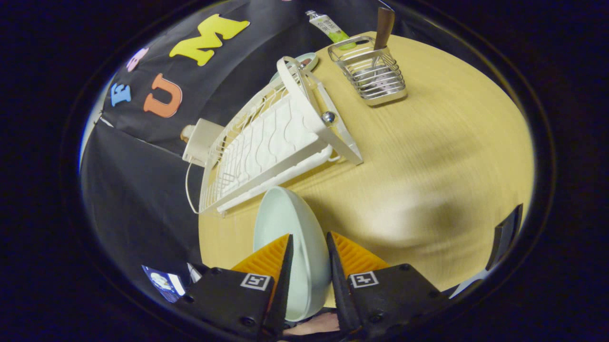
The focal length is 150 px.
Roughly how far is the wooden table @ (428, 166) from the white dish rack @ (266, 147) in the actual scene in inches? 12.9 in.
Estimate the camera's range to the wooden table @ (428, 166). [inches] 5.3 in.
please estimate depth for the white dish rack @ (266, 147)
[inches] 13.8 in.
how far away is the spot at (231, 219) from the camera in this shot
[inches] 15.7 in.
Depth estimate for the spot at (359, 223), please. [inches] 6.9 in.
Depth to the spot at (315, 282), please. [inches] 3.1 in.
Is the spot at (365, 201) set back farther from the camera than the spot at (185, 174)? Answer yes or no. No.
